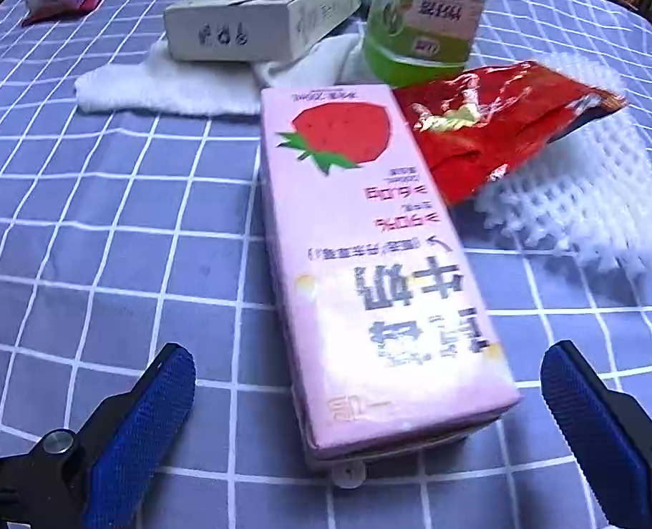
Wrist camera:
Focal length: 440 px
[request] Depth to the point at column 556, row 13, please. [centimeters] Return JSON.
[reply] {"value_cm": 31}
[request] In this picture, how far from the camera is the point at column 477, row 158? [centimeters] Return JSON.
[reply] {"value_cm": 15}
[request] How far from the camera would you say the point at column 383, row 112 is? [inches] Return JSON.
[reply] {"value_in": 6}
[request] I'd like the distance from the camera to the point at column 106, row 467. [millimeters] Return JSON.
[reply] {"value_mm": 69}
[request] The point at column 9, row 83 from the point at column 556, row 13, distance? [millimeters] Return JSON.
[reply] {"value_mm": 440}
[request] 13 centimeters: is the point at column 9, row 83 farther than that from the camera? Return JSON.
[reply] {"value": true}
